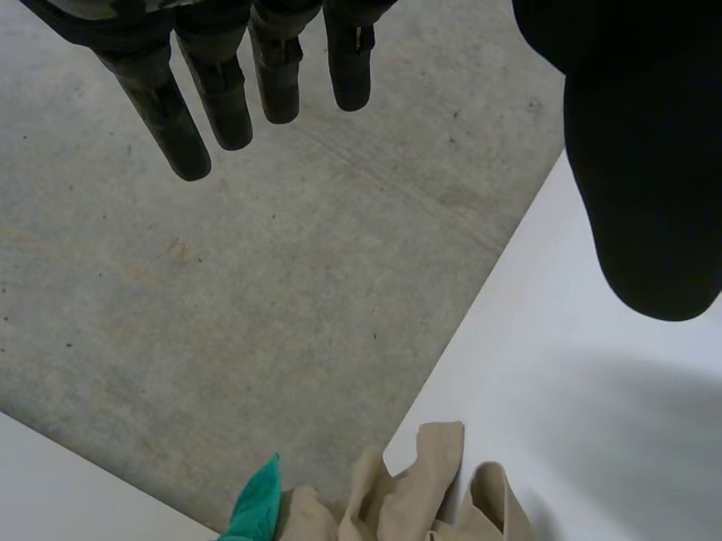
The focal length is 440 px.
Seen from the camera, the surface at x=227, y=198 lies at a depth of 63.9 centimetres.
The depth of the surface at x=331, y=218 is 65.0 centimetres.
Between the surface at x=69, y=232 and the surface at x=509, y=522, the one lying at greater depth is the surface at x=69, y=232.
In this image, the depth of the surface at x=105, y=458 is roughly 63.1 centimetres.
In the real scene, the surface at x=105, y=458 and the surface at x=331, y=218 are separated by 47.5 centimetres, point to point.
